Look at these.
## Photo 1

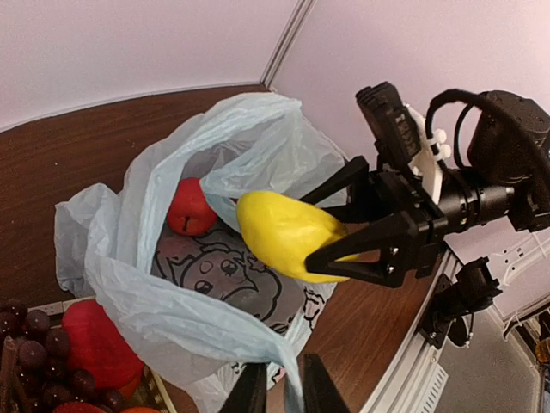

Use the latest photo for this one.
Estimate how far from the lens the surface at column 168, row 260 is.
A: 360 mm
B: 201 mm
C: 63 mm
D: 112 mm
A: 360 mm
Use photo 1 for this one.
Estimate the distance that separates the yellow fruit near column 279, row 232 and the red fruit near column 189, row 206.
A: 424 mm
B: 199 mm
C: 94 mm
B: 199 mm
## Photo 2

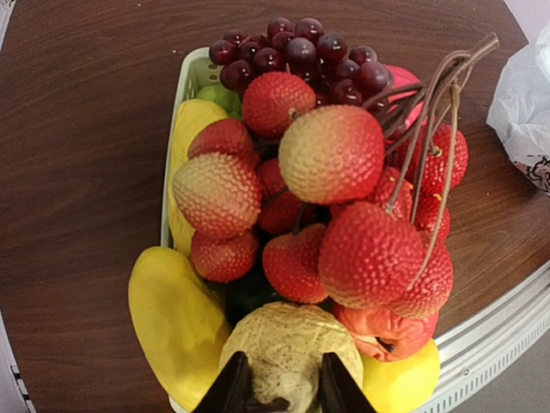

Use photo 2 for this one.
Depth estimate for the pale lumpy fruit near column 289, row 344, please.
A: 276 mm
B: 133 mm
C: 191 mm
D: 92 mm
D: 92 mm
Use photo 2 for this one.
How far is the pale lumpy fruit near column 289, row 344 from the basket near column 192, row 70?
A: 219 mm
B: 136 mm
A: 219 mm
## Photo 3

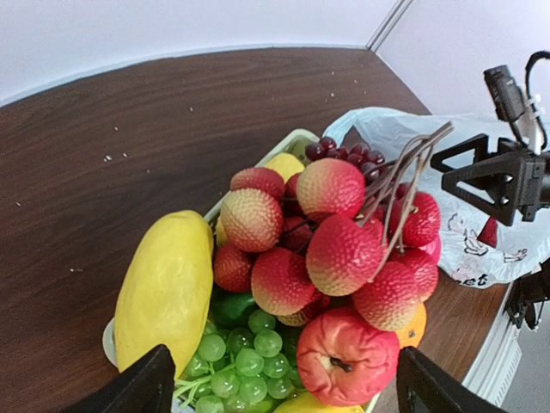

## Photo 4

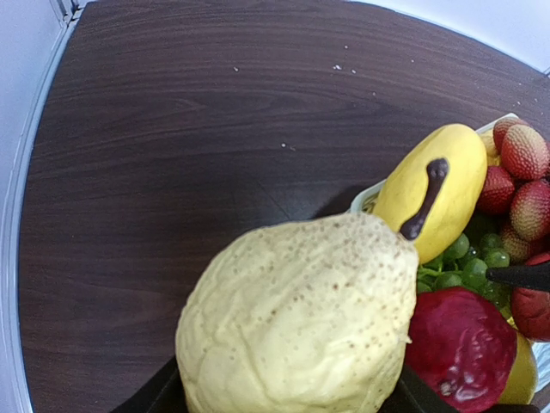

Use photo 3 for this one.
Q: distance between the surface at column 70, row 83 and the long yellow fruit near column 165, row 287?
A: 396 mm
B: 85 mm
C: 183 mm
A: 396 mm
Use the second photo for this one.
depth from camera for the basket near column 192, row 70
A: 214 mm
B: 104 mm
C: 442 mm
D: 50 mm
A: 214 mm
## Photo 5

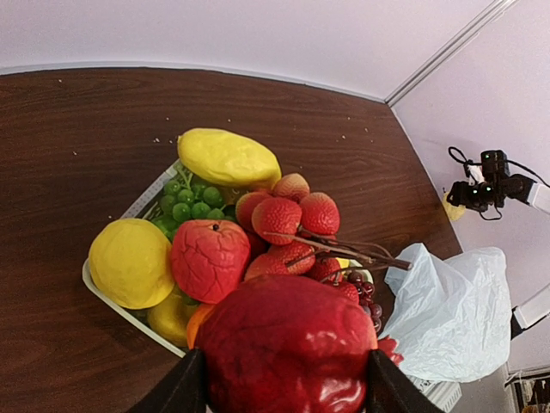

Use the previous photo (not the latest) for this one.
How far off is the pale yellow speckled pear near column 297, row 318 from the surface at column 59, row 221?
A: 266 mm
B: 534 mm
A: 266 mm
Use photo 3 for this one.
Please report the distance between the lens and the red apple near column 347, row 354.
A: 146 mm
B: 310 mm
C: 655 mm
A: 146 mm
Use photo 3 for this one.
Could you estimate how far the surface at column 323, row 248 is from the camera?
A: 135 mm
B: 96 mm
A: 135 mm
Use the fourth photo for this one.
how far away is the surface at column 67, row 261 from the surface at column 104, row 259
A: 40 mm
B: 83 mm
A: 40 mm
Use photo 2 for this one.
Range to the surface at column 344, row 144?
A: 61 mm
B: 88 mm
B: 88 mm
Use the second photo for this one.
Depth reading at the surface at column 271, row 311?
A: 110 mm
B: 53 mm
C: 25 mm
A: 110 mm
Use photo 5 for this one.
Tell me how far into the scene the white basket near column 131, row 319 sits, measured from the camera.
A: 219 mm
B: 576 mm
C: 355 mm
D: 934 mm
A: 219 mm
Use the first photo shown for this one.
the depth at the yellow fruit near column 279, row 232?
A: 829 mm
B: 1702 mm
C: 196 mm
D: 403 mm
C: 196 mm
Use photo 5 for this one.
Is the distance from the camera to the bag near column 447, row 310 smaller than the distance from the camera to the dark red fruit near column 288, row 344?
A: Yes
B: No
B: No
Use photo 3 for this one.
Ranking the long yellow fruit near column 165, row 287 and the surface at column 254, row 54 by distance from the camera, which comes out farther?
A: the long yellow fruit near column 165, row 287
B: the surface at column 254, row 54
B: the surface at column 254, row 54
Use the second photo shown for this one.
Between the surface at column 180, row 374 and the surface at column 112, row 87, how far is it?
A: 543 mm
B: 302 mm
B: 302 mm
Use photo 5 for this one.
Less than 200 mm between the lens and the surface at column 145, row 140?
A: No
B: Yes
A: No
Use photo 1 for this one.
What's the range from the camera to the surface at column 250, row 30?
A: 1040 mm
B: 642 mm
B: 642 mm
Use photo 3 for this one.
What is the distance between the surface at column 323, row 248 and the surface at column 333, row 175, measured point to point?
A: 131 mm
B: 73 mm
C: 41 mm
C: 41 mm
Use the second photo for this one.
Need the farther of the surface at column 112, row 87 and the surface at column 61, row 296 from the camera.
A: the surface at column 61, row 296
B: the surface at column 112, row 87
B: the surface at column 112, row 87
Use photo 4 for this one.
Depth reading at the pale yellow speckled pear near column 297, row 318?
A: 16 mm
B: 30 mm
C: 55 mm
C: 55 mm
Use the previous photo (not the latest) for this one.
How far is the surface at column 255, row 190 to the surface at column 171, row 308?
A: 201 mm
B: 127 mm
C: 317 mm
B: 127 mm
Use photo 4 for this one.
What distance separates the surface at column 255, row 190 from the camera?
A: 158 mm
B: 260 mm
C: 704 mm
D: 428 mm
B: 260 mm
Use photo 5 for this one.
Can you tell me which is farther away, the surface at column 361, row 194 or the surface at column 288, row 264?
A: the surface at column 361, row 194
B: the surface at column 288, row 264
A: the surface at column 361, row 194
